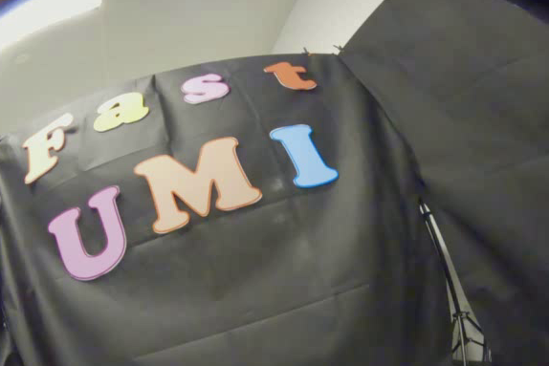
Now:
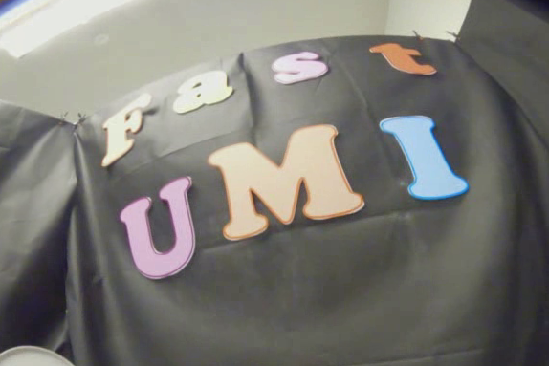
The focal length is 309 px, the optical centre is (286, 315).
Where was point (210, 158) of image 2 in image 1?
[136, 168]
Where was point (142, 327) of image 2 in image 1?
[83, 324]
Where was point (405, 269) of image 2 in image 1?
[298, 239]
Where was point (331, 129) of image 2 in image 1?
[233, 140]
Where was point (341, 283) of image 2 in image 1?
[252, 256]
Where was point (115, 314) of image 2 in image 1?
[54, 318]
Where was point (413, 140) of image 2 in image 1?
[295, 144]
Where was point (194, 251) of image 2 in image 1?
[126, 249]
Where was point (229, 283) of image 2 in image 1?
[158, 270]
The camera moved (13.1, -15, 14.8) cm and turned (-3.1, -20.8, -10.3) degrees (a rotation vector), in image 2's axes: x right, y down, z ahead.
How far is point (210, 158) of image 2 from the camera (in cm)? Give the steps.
Match in image 1: (136, 168)
Lens distortion: too large to triangulate
Depth by eye ≈ 77.2 cm
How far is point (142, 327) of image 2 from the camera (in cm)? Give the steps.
Match in image 1: (83, 324)
Lens distortion: too large to triangulate
Depth by eye ≈ 88.3 cm
